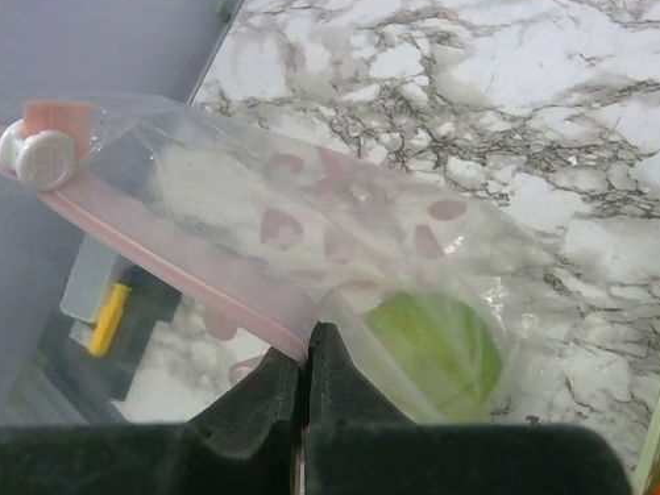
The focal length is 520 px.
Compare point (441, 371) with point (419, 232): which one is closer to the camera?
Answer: Point (441, 371)
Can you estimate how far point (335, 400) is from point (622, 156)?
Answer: About 37.1 centimetres
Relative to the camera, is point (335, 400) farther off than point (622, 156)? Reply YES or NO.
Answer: NO
